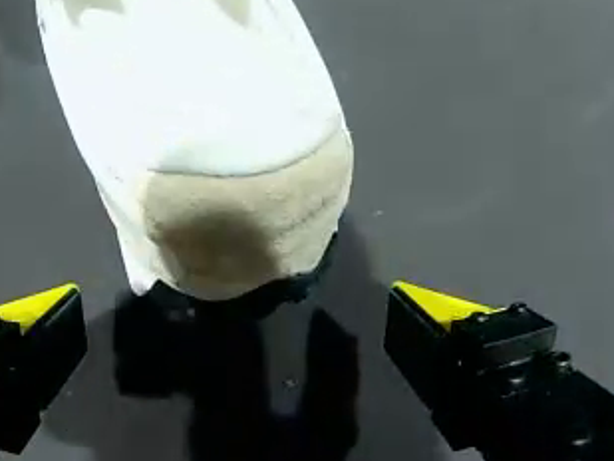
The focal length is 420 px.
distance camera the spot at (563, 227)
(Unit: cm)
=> It's roughly 22.0 centimeters from the lens.
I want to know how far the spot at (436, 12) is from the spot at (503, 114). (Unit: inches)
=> I get 3.1 inches.
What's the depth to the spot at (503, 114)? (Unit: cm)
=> I'd say 22.8 centimeters.
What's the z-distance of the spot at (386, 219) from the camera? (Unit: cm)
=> That's 20.2 centimeters.
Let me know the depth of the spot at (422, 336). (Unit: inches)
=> The depth is 3.8 inches.
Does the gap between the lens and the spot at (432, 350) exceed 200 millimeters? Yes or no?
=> No.
